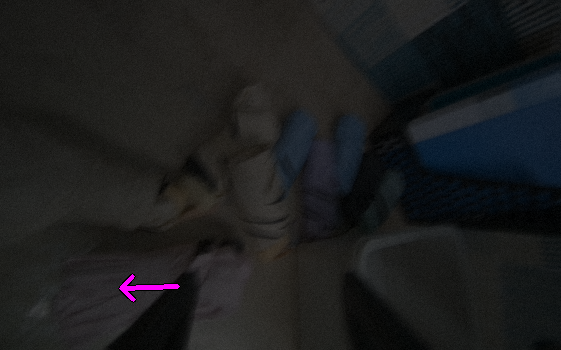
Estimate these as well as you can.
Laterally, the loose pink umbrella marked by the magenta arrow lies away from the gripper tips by 14.0 centimeters to the left.
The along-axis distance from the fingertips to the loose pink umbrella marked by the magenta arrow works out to 5.4 centimeters.
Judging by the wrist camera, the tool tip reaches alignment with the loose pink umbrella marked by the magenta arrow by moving down.
